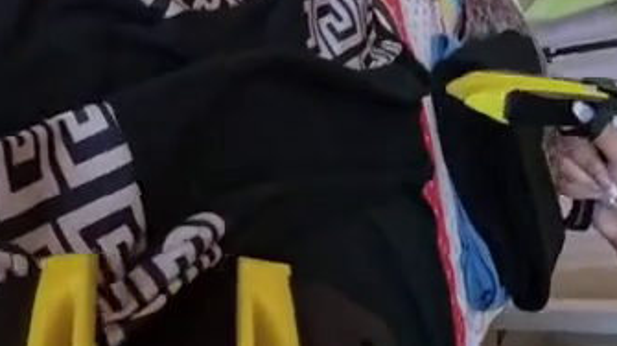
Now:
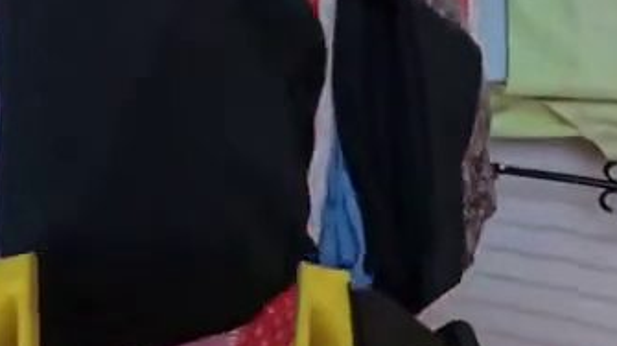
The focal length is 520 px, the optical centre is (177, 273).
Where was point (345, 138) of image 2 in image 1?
[464, 203]
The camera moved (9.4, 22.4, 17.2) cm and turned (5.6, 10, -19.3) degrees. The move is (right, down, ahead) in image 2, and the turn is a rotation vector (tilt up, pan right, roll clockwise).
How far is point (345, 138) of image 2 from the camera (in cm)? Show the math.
Same point in image 1: (464, 203)
Lens distortion: too large to triangulate
Depth by eye ≈ 51.9 cm
